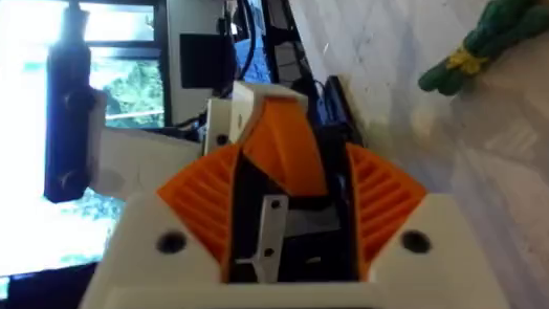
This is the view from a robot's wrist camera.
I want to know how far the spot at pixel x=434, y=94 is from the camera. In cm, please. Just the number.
29.7
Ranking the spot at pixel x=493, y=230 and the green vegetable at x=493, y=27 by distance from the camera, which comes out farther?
spot at pixel x=493, y=230
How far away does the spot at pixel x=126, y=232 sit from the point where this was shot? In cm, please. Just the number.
11.5
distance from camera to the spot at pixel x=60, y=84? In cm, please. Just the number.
28.2
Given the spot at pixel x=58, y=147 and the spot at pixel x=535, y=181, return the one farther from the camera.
spot at pixel x=58, y=147
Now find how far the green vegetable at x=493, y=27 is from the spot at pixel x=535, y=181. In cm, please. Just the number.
9.2
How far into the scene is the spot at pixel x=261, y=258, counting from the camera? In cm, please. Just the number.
29.0
